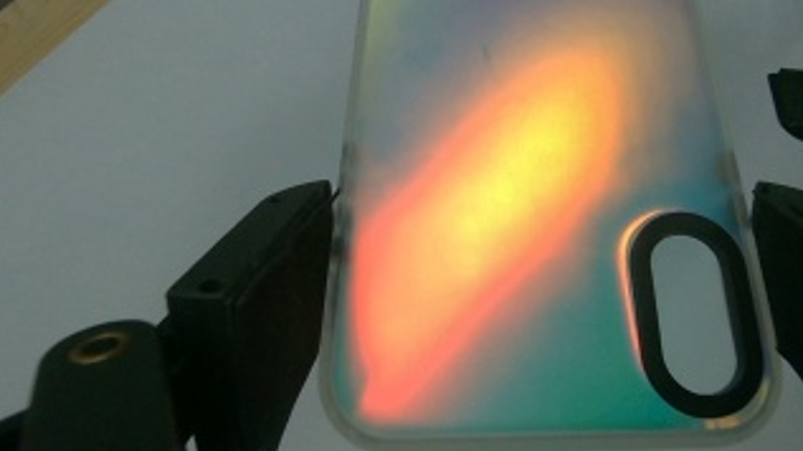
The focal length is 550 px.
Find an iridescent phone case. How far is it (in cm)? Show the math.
Position in the image: (538, 160)
Endpoints: (345, 160), (728, 160)
Apparent size = 728 - 345 = 383 px
Actual size ≈ 6.3 cm
Depth = focal length · actual size / apparent size = 550 · 6.3 / 383 = 9.0 cm
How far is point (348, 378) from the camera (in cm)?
8.3
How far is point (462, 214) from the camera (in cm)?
8.9
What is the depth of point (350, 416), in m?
0.082
